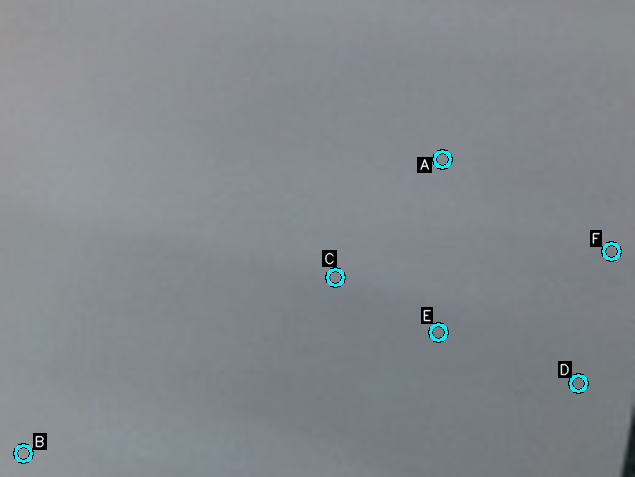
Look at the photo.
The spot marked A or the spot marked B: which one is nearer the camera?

the spot marked B

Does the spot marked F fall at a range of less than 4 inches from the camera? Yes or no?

no

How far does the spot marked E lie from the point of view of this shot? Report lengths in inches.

6.1 inches

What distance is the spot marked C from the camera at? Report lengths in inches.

6.2 inches

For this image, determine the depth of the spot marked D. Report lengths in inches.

5.9 inches

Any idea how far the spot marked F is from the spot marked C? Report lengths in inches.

2.0 inches

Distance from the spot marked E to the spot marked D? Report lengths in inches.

1.0 inches

